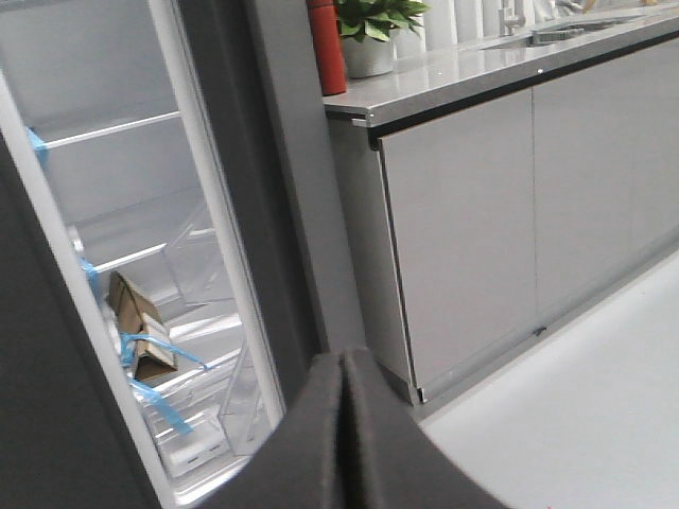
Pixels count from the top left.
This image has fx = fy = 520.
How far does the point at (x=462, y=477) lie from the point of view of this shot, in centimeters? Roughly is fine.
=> 7 cm
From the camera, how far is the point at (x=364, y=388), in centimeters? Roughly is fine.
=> 9 cm
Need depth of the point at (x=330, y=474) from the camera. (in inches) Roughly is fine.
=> 3 in
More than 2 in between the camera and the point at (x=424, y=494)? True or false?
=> true
